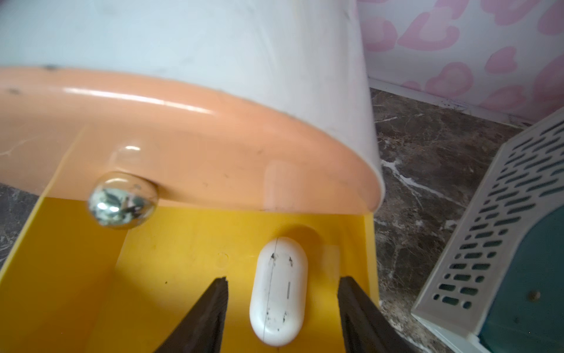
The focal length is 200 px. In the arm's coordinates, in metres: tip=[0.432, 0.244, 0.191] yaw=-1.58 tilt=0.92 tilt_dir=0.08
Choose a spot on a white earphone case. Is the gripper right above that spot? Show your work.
White earphone case: at (278, 290)
Spot straight below the gripper: (288, 286)
Offset right in the image: about -0.008 m
Offset up in the image: about -0.003 m
Image right, in the arm's axes = (cos(yaw), sin(yaw)) = (cos(-1.58), sin(-1.58)) = (-0.009, -1.000)
Image up, in the arm's axes = (-sin(yaw), cos(yaw)) = (1.000, -0.009)
Move = offset right * image right + offset up * image up = -0.008 * (-0.009, -1.000) + (-0.003) * (1.000, -0.009) = (-0.003, 0.008) m
Target = tip + move = (0.432, 0.244) + (-0.003, 0.008) = (0.429, 0.252) m
Length of the move = sqrt((-0.003)^2 + 0.008^2) = 0.009 m
Lined up (within 0.02 m)? 0.009 < 0.02, so yes
